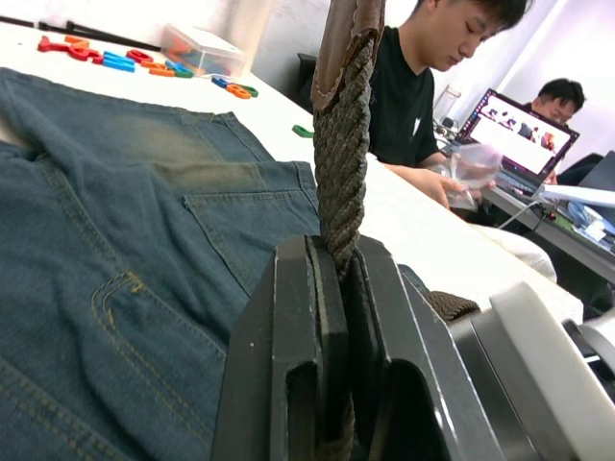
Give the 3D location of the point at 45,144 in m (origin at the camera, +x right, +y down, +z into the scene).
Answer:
(-0.202, -0.064, 0.286)

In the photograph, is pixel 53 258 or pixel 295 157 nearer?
pixel 53 258

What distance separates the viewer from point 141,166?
12.91 inches

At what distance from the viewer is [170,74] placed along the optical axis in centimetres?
59.2

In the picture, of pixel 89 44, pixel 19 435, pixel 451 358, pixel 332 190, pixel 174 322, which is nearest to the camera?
pixel 451 358

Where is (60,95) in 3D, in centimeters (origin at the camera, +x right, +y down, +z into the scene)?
(-25.5, -13.6, 38.1)

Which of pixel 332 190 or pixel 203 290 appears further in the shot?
pixel 203 290

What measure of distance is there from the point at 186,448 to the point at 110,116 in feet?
1.154

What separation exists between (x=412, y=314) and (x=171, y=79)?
2.051 ft

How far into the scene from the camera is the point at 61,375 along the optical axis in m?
0.174

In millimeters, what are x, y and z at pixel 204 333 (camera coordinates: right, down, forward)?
(-62, 64, 225)

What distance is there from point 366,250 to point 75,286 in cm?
20.5

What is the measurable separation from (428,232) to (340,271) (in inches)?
19.70

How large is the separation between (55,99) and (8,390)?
1.023 ft

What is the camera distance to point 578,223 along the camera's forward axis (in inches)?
50.86

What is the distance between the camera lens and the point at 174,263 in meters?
0.264

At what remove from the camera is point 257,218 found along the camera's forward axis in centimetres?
35.9

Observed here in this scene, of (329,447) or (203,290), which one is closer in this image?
(329,447)

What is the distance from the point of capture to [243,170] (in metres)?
0.414

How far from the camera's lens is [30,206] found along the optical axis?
0.788 feet

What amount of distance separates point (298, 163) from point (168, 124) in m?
0.160

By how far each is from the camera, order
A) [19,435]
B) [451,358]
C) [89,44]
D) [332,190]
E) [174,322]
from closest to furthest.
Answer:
[451,358], [332,190], [19,435], [174,322], [89,44]

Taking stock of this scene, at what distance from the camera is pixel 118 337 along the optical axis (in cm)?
20.1
